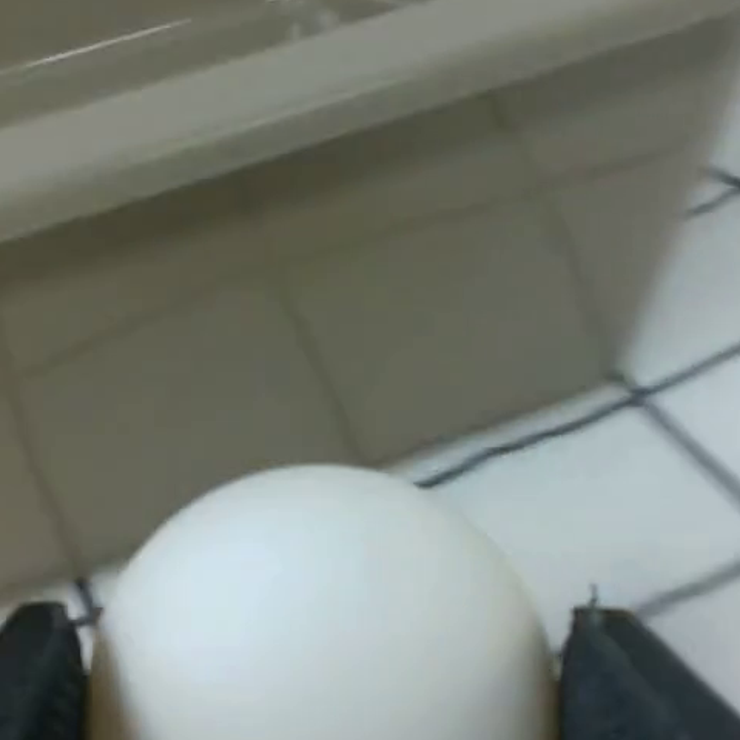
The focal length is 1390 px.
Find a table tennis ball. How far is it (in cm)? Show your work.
Position in the image: (321, 662)
Edges: (91, 685), (554, 685)
Apparent size = 554 − 91 = 463 px
True size ≈ 3.8 cm
Depth = focal length × true size ÷ apparent size = 1390 × 3.8 ÷ 463 = 11.4 cm
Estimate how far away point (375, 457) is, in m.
0.20
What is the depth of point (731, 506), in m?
0.21
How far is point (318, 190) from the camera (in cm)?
13.9
